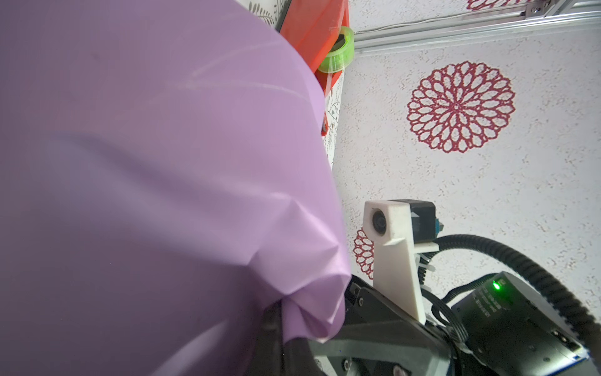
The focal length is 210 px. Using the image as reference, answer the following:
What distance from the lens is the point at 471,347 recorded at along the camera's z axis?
0.163m

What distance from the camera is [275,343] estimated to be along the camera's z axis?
65 millimetres

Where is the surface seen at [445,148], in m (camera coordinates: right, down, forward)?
(0.411, -0.089, 0.527)

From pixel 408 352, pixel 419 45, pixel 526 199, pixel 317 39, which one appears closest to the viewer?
pixel 408 352

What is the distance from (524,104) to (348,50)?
54.1cm

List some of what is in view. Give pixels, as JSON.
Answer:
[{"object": "paper", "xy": [163, 163]}]

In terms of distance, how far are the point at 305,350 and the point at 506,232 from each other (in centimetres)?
65.4

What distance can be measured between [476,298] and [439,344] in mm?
84

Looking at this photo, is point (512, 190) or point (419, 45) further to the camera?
point (419, 45)

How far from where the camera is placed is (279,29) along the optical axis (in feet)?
0.783

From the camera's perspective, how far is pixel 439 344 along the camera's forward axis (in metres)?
0.120

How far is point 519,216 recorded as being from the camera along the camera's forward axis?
469mm

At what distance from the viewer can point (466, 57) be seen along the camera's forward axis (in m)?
0.514

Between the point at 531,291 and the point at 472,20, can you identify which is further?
the point at 472,20

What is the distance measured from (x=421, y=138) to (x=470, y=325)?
49.0cm

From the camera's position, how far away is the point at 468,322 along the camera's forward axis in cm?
16.8

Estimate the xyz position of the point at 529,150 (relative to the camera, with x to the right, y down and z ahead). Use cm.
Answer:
(55.0, -7.5, 46.7)

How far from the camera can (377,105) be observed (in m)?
0.592
